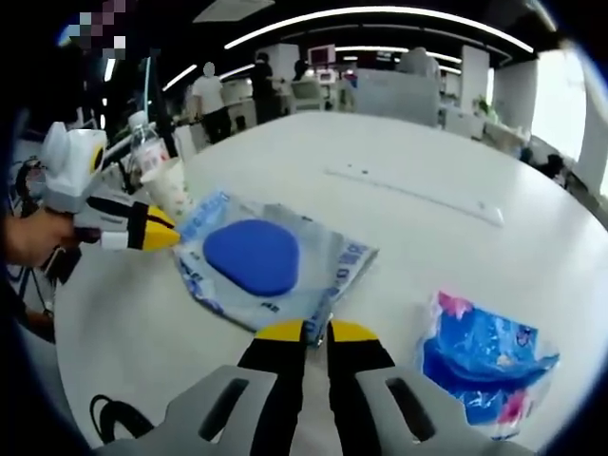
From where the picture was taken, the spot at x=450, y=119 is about 183.2 centimetres away.
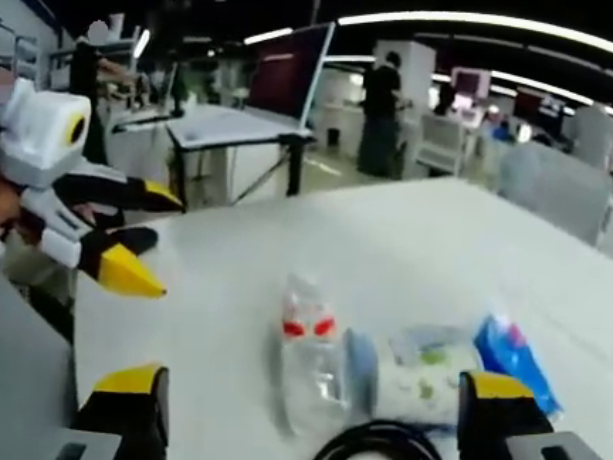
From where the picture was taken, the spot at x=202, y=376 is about 24.2 centimetres away.
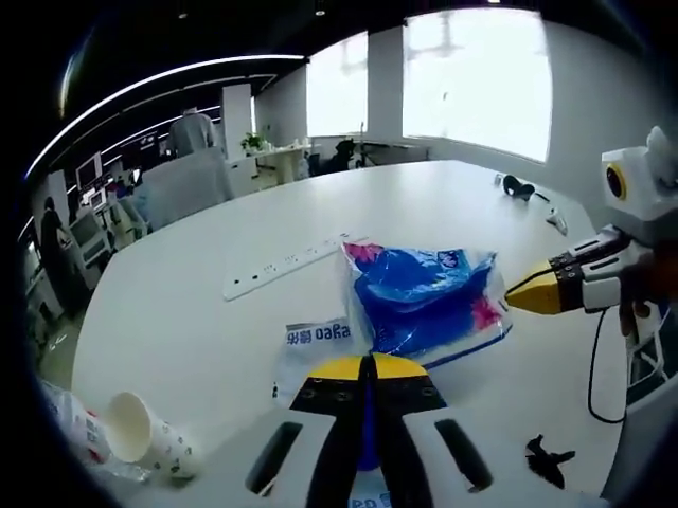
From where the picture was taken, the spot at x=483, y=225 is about 51.1 centimetres away.
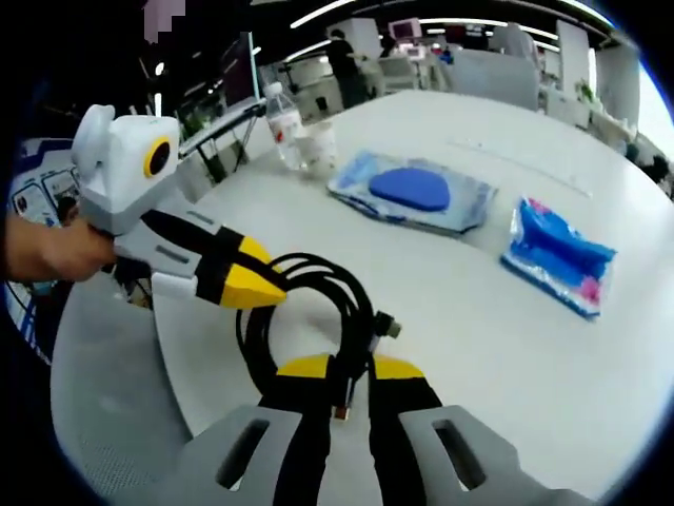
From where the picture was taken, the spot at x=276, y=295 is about 14.8 centimetres away.
